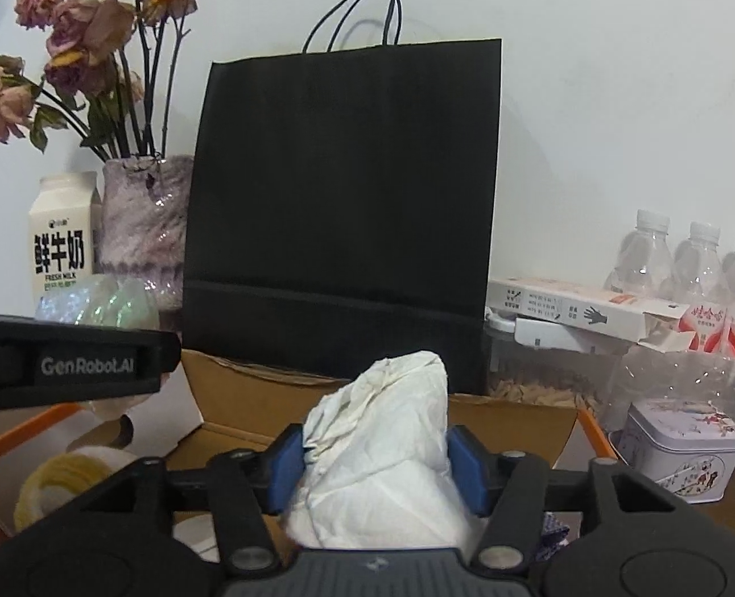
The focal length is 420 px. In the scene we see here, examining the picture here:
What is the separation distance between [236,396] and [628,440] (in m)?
0.33

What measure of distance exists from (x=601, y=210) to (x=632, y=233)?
39mm

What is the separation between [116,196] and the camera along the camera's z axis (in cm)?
33.8

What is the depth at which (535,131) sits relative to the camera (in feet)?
1.18

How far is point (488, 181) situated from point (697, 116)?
28.4 cm

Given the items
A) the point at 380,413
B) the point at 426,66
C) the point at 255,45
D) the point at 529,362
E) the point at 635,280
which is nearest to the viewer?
the point at 380,413

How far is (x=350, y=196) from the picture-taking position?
0.30 meters

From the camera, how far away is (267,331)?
1.092 ft

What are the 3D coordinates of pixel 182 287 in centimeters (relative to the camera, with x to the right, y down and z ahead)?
(-16.3, -1.2, 35.0)

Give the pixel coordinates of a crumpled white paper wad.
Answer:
(383, 436)

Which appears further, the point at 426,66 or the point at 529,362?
the point at 529,362

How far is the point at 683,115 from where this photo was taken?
31.0 cm

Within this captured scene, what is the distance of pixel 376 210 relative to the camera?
297 mm

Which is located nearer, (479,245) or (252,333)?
(479,245)

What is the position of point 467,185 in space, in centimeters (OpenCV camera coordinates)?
(6.7, -7.6, 27.1)

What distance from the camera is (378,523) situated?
3.53 inches

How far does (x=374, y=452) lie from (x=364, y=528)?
0.94 inches

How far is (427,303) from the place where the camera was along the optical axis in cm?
29.4

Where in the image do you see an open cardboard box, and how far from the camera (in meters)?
(241, 385), 0.323 meters
